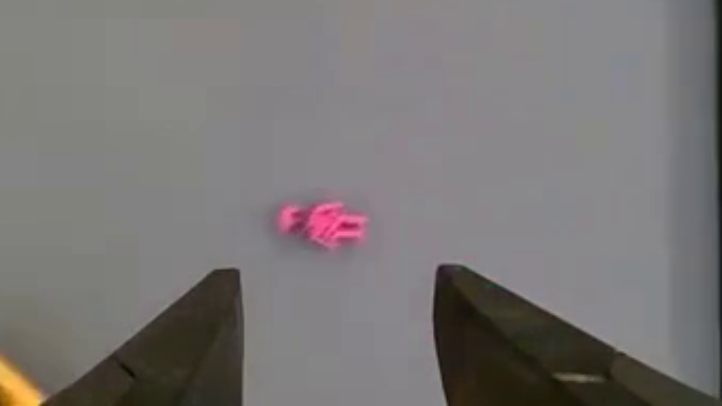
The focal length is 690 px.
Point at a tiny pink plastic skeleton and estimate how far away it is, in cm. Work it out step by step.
Position in the image: (323, 224)
Opposite edges: (278, 226), (365, 226)
Apparent size = 365 - 278 = 87 px
Physical size ≈ 3.6 cm
Depth = focal length × physical size / apparent size = 690 × 3.6 / 87 = 28.6 cm
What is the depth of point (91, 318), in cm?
26.7
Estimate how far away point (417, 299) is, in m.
0.29
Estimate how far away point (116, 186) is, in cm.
27.0
